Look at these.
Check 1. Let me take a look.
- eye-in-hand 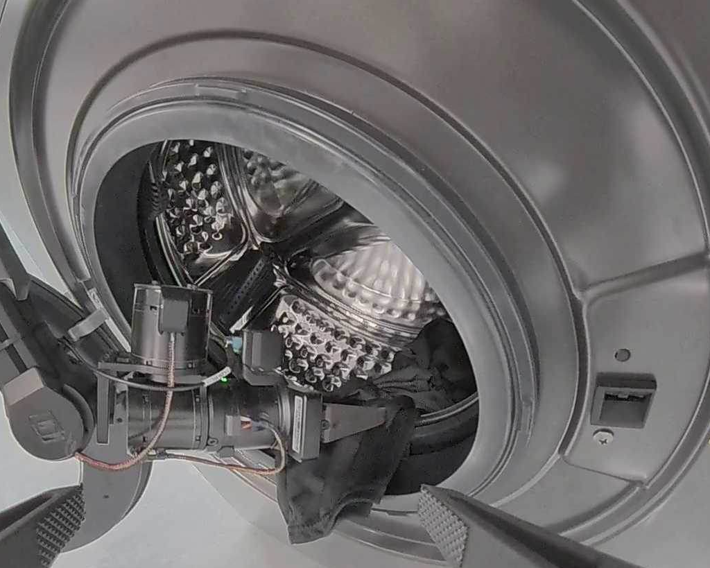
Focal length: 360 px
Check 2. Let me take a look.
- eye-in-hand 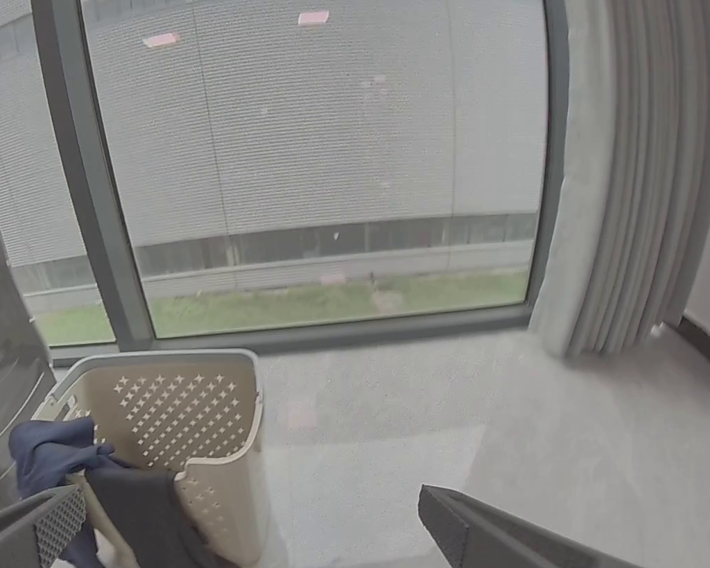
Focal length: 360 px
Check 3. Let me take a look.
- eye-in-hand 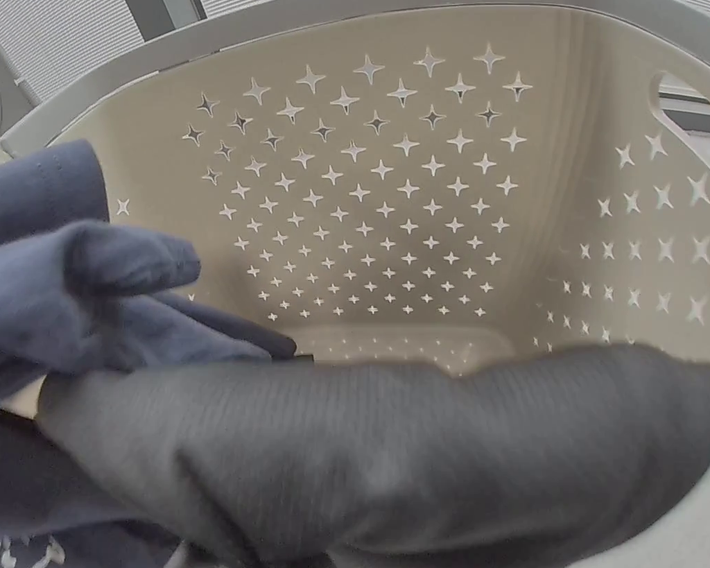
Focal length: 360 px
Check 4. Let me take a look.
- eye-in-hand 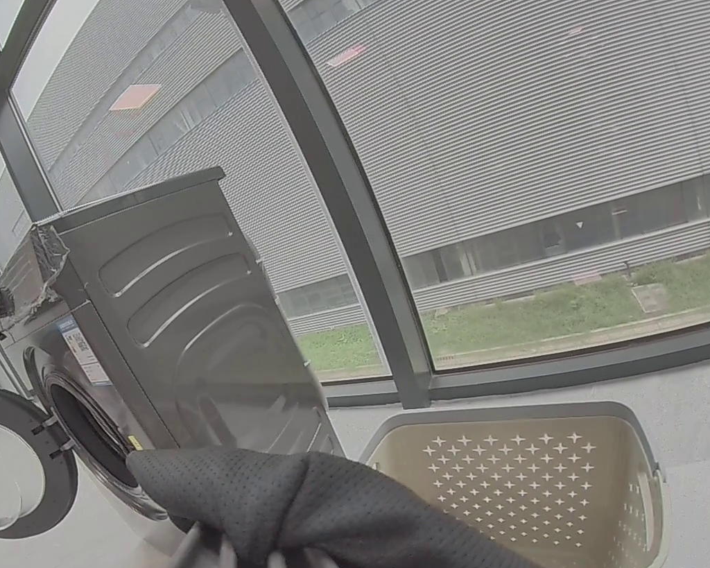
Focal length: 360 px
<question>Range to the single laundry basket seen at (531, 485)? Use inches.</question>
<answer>20.3</answer>
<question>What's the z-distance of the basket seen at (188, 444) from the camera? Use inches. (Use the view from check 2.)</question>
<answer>26.6</answer>
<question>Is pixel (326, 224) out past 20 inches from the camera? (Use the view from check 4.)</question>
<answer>Yep</answer>
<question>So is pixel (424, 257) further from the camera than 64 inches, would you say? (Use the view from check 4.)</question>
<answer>Nope</answer>
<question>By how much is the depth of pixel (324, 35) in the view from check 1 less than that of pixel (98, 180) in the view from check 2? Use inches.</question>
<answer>28.2</answer>
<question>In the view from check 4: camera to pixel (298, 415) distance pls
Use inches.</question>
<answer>27.6</answer>
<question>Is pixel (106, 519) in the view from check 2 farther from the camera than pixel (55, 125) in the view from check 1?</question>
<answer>Yep</answer>
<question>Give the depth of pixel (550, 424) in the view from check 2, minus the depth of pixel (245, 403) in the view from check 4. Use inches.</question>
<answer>13.4</answer>
